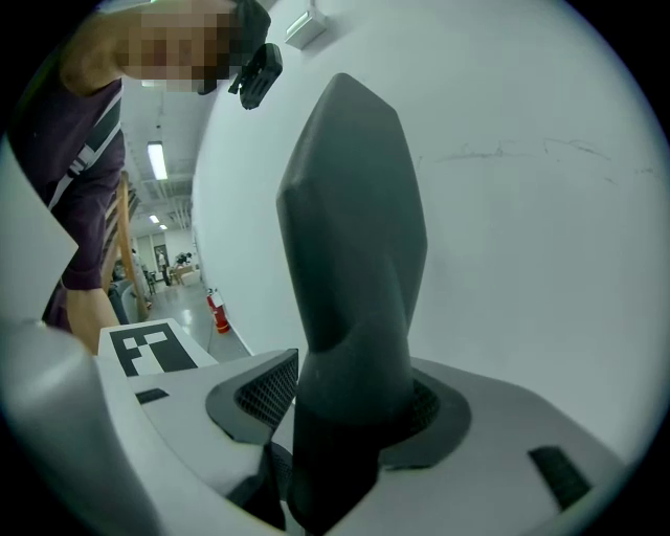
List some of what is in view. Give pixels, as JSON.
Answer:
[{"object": "nozzle", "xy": [356, 261]}]

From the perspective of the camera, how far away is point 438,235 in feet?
0.477

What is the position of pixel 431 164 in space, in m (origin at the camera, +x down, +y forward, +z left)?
(-0.107, 0.130, -0.098)

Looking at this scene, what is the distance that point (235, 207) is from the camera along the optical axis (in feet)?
1.709

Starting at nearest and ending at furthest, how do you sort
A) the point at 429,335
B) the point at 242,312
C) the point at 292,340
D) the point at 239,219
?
the point at 429,335
the point at 292,340
the point at 239,219
the point at 242,312

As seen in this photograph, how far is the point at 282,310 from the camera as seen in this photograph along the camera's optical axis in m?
0.434

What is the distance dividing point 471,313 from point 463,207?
110mm

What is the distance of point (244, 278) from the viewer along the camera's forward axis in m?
0.585

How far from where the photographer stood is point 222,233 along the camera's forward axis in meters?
0.684

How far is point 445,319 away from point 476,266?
70 millimetres

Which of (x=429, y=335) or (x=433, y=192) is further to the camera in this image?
(x=429, y=335)

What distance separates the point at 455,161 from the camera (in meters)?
0.114

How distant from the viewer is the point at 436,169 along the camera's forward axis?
0.129 m

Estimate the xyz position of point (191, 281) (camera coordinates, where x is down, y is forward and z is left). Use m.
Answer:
(0.199, 2.031, 2.350)

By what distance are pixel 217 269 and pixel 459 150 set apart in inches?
48.84

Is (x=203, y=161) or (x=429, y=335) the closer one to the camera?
(x=429, y=335)

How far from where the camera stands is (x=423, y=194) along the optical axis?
145mm

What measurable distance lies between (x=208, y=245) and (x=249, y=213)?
0.842 metres
